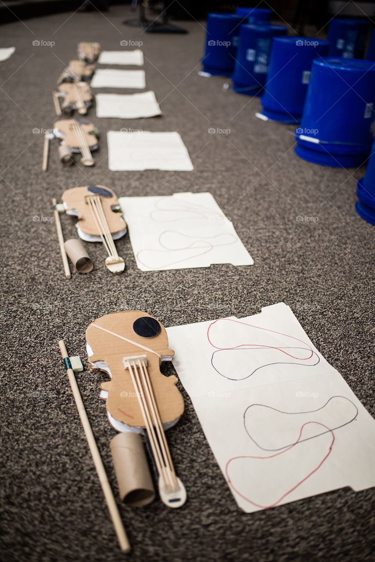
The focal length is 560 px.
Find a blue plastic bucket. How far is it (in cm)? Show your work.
Location: (290, 76)
Endpoints: (275, 120), (303, 37)
Apparent size = sqrt((303 - 275)**2 + (120 - 37)**2) = 88 px
True size ~ 33.3 cm
Distance = focal length * true size / apparent size = 560 * 33.3 / 88 = 211.9 cm
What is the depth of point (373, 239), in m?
1.51
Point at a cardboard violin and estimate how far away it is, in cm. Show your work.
Location: (138, 401)
Endpoints: (123, 312), (152, 499)
Apparent size = sqrt((152 - 123)**2 + (499 - 312)**2) = 189 px
True size ~ 33.6 cm
Distance = focal length * true size / apparent size = 560 * 33.6 / 189 = 99.6 cm
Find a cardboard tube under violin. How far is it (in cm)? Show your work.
Location: (132, 470)
Endpoints: (123, 433), (140, 506)
Apparent size = sqrt((140 - 123)**2 + (506 - 433)**2) = 75 px
True size ~ 12.3 cm
Distance = focal length * true size / apparent size = 560 * 12.3 / 75 = 91.8 cm
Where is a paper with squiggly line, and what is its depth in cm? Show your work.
Location: (181, 232)
Endpoints: (126, 220), (252, 258)
Apparent size = sqrt((252 - 126)**2 + (258 - 220)**2) = 132 px
True size ~ 34.5 cm
Distance = focal length * true size / apparent size = 560 * 34.5 / 132 = 146.4 cm
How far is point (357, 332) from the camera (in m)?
1.21
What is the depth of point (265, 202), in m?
1.65
